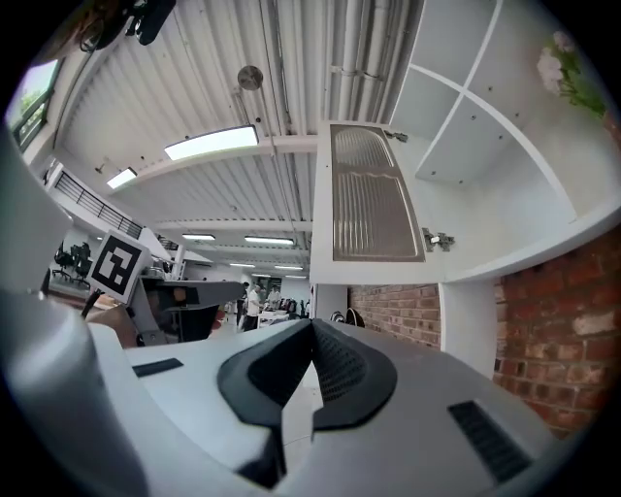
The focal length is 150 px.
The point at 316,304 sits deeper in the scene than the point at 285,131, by 0.85 m.
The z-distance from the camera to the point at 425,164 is 0.32 m.
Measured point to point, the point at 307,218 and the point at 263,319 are 2.47 m apart.
